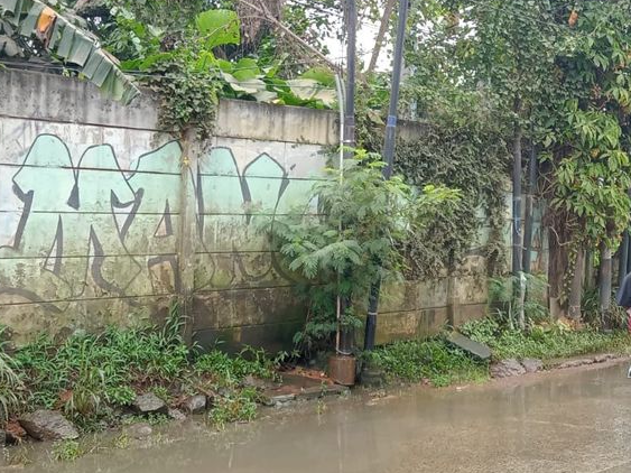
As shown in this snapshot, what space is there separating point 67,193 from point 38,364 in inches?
61.9

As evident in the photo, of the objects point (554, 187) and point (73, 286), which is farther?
point (554, 187)

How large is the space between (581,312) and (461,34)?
4.54 m

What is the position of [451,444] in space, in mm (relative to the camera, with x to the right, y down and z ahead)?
(1153, 1760, 7422)

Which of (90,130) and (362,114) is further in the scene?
(362,114)

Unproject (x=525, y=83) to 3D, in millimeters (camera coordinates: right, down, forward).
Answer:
(2838, -2069, 11773)

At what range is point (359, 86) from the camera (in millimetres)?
10686

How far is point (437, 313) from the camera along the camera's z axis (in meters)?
11.4

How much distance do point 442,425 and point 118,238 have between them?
3521 millimetres

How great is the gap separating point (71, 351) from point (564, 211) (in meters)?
7.59

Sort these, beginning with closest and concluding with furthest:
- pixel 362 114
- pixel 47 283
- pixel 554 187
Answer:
pixel 47 283 < pixel 362 114 < pixel 554 187

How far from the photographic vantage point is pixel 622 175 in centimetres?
1249

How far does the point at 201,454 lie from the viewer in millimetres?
7105

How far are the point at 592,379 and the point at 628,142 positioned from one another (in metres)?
3.93

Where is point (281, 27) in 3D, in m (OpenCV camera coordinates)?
(-0.41, -2.59, 10.97)

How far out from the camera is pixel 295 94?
1037cm

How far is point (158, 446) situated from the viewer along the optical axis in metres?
7.32

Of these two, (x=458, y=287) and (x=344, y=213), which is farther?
(x=458, y=287)

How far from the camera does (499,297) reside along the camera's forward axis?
11934 mm

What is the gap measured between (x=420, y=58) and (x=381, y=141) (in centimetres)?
165

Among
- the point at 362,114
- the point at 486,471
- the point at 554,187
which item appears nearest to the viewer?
the point at 486,471

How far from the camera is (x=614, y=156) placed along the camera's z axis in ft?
39.9

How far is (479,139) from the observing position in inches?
461
